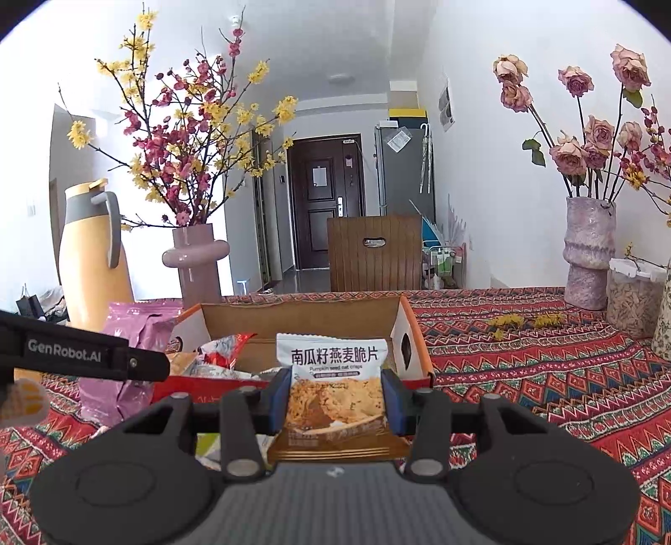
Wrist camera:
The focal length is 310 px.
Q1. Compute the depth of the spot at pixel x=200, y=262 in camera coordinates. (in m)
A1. Maybe 0.573 m.

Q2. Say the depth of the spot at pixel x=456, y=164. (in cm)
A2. Roughly 197.0 cm.

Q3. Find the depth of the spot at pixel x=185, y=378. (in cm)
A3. Roughly 25.2 cm from the viewpoint.

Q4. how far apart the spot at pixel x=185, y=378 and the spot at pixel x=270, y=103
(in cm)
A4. Straight line: 443.9 cm.

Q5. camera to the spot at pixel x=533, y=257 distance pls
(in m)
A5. Looks like 1.031 m.

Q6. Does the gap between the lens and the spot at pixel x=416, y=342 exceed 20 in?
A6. nope

